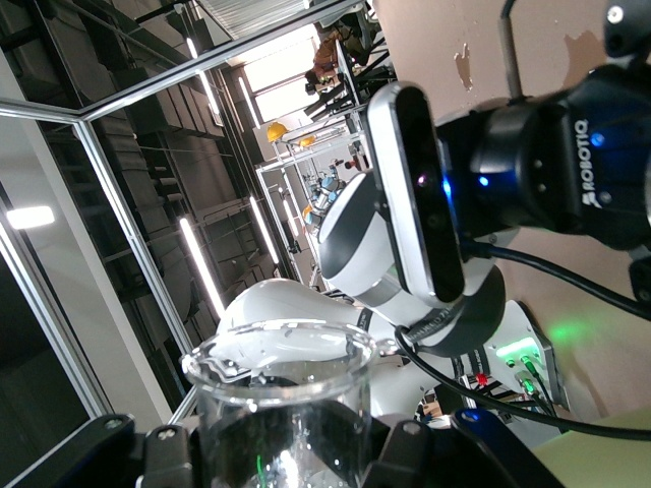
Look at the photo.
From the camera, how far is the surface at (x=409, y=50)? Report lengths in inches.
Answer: Looks like 44.2 inches.
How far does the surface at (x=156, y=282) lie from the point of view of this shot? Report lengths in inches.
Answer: The depth is 59.9 inches.
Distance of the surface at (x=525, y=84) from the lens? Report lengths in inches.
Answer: Looks like 22.0 inches.
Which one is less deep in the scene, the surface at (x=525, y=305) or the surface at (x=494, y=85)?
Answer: The surface at (x=494, y=85), by the look of it.
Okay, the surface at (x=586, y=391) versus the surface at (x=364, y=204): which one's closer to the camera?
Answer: The surface at (x=364, y=204) is closer to the camera.
